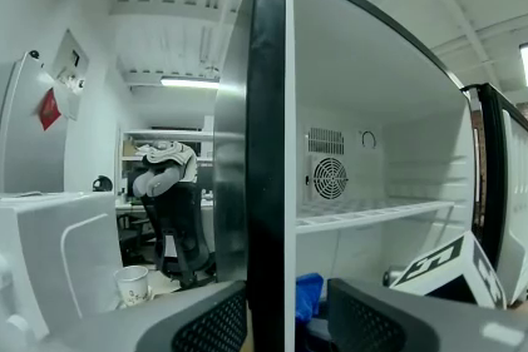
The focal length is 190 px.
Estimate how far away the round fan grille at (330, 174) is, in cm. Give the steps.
Physical size ~ 7.8 cm
Opposite edges: (330, 158), (330, 198)
Size in pixels = 198 - 158 = 40 px
Depth = focal length * physical size / size in pixels = 190 * 7.8 / 40 = 37.0 cm
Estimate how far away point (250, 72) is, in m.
0.100
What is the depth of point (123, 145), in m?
2.433
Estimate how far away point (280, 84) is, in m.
0.098
